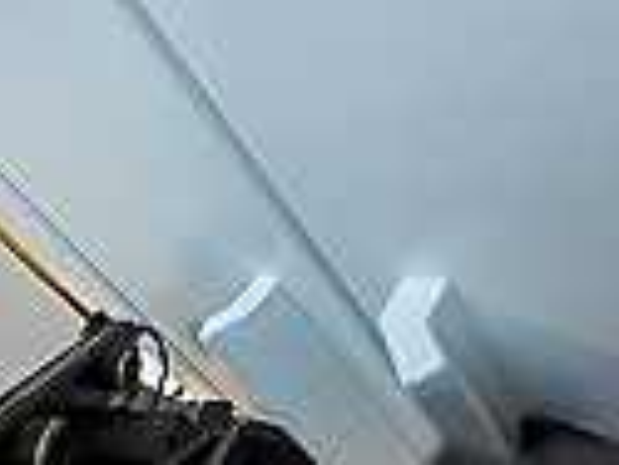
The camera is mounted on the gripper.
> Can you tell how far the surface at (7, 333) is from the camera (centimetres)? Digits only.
178.3
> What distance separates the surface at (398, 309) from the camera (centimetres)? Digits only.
10.7
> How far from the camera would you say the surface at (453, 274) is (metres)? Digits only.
0.103
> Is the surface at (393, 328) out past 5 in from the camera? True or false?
False
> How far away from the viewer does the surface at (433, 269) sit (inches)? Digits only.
4.1
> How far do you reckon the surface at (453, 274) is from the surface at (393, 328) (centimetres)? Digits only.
1.9
